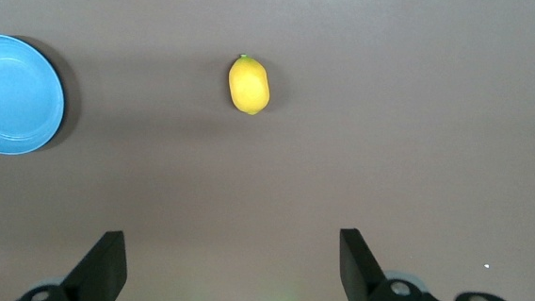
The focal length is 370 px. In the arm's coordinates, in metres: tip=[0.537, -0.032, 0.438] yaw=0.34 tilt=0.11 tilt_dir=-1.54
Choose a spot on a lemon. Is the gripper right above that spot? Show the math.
Lemon: at (248, 78)
Going straight down, the gripper lands at: (256, 83)
Error right in the picture ≈ -0.013 m
Error up in the picture ≈ 0.007 m
Picture right, in the arm's axes = (cos(yaw), sin(yaw)) = (cos(0.34), sin(0.34)) = (0.943, 0.333)
Picture up, in the arm's axes = (-sin(yaw), cos(yaw)) = (-0.333, 0.943)
Move = error right * picture right + error up * picture up = -0.013 * (0.943, 0.333) + 0.007 * (-0.333, 0.943) = (-0.015, 0.002) m
Goal = tip + move = (0.537, -0.032) + (-0.015, 0.002) = (0.522, -0.030) m
Length of the move = sqrt((-0.015)^2 + 0.002^2) = 0.015 m
Lined up (within 0.02 m)? 0.015 < 0.02, so yes
